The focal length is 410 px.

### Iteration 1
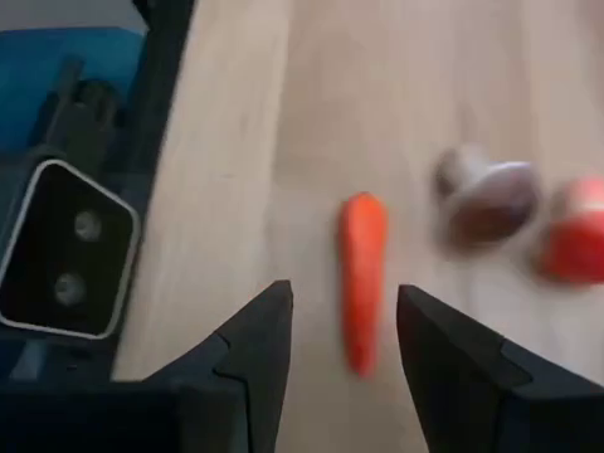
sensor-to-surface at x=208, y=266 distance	139 mm
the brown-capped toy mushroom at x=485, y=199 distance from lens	113 mm

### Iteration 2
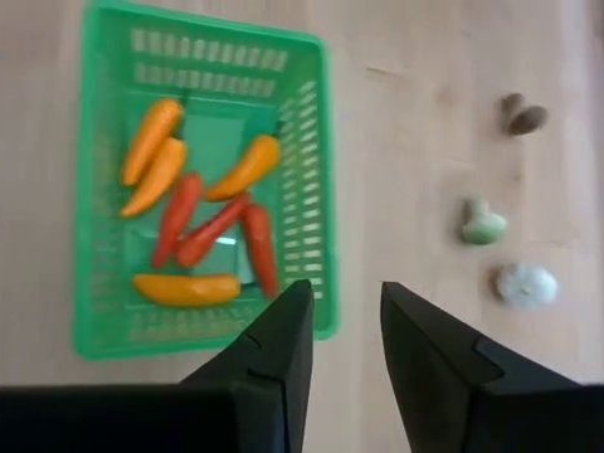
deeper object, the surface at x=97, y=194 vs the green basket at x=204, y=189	The green basket at x=204, y=189
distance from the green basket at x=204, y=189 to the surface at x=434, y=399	187 mm
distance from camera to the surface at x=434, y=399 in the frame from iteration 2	71 mm
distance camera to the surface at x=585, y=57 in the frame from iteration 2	365 mm
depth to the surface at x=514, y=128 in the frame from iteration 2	314 mm
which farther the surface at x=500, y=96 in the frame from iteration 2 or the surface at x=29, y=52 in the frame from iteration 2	The surface at x=500, y=96 in the frame from iteration 2
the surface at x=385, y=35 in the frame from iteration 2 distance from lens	294 mm
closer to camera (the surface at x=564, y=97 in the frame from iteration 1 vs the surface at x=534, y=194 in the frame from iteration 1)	The surface at x=534, y=194 in the frame from iteration 1
